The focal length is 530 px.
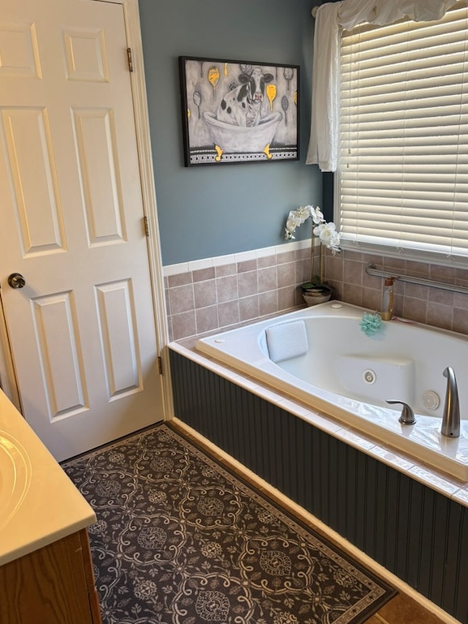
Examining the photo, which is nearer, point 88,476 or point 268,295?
point 88,476

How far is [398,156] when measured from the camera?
113 inches

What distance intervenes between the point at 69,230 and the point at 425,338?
1877 millimetres

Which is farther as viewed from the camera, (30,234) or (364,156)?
(364,156)

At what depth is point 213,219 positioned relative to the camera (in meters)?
2.97

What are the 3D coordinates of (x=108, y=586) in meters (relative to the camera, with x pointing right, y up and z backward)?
(-0.45, -0.99, -1.95)

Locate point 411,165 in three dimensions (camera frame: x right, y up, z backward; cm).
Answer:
(95, 78, -280)

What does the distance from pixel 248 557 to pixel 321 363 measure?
1316 millimetres

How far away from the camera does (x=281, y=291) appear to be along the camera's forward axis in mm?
3372

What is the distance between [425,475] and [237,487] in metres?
0.99

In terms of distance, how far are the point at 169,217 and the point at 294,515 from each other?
1584 mm

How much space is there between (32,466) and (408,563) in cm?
133

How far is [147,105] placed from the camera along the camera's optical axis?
2.58 meters

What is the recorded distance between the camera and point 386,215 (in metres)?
3.03

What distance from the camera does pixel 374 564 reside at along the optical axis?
196 cm

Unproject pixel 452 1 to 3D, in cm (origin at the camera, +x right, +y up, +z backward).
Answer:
(97, 138, -232)

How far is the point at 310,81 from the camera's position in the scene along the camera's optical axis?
3168 millimetres

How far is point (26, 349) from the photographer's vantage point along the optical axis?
8.14 feet

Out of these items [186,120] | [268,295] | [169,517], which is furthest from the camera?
[268,295]

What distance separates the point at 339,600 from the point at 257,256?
1921mm

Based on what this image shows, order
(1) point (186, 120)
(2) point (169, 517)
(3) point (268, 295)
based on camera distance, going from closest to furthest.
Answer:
1. (2) point (169, 517)
2. (1) point (186, 120)
3. (3) point (268, 295)

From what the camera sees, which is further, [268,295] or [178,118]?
[268,295]

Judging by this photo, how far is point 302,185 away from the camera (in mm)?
3301
